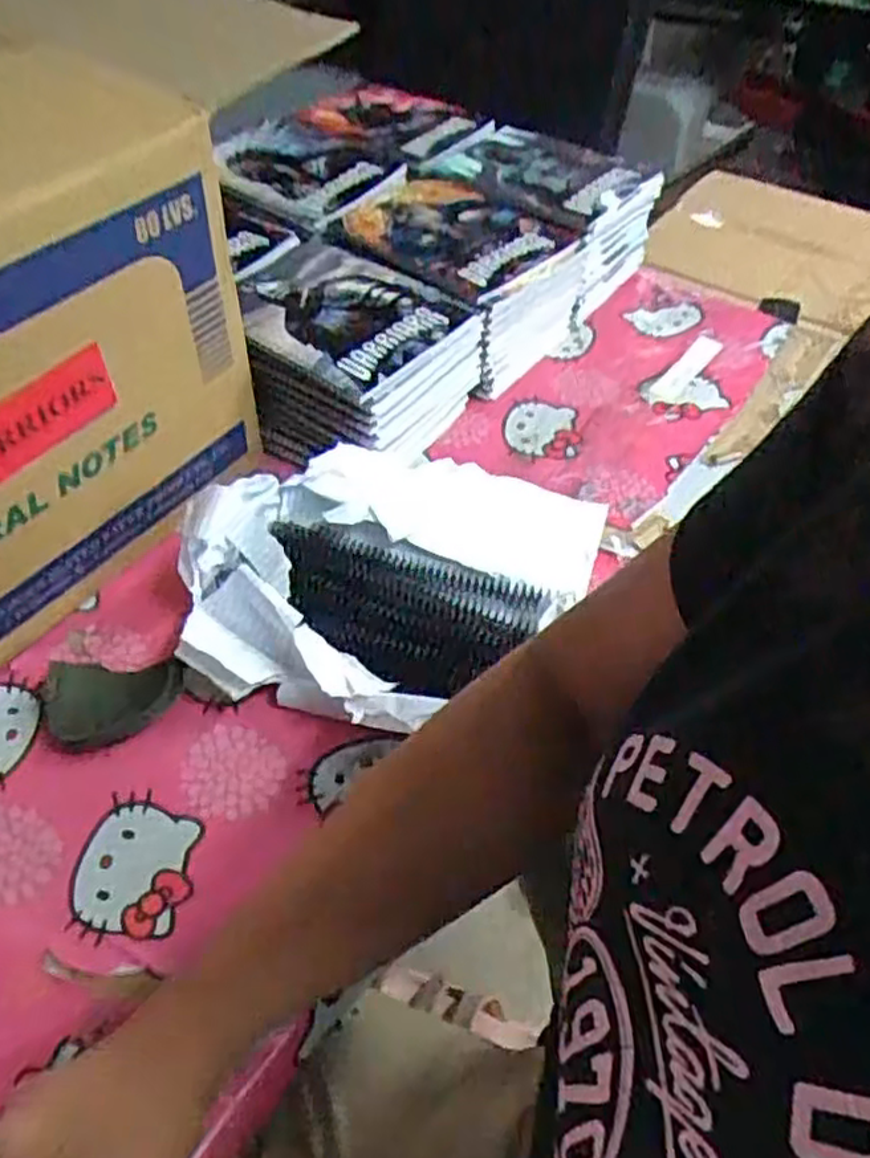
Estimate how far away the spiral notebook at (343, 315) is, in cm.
74.1
